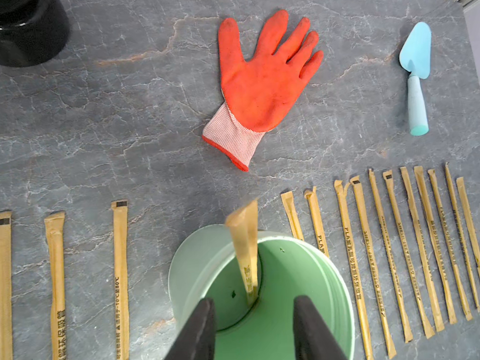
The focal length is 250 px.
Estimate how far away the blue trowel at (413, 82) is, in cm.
43.9
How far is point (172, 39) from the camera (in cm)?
30.1
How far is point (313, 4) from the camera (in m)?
0.388
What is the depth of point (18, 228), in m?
0.226
